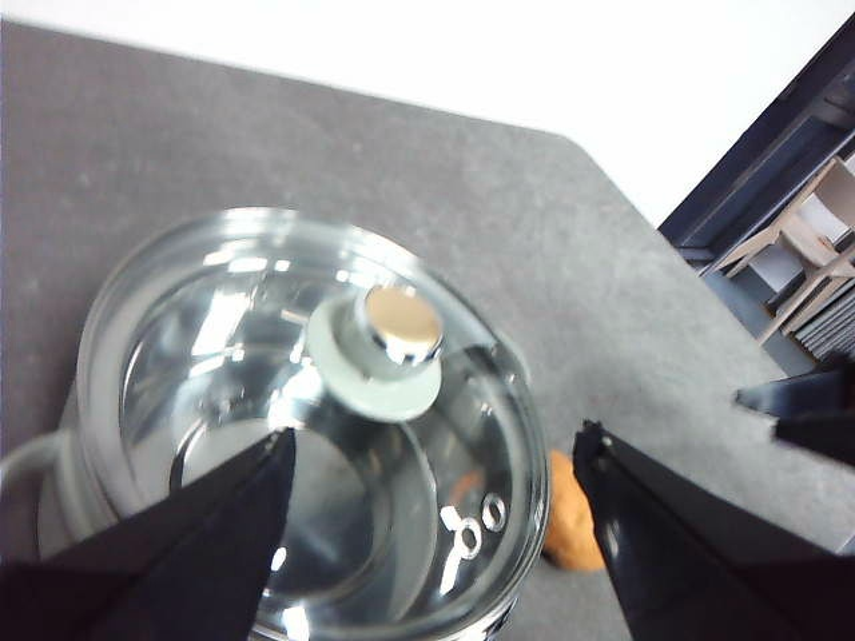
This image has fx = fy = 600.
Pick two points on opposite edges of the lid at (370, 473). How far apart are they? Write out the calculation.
True size ≈ 24.3 cm
Endpoints: (123, 264), (512, 593)
Apparent size = sqrt((512 - 123)^2 + (593 - 264)^2) = 509 px
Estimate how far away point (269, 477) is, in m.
0.110
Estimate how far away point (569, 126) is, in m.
1.120
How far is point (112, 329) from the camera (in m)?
0.278
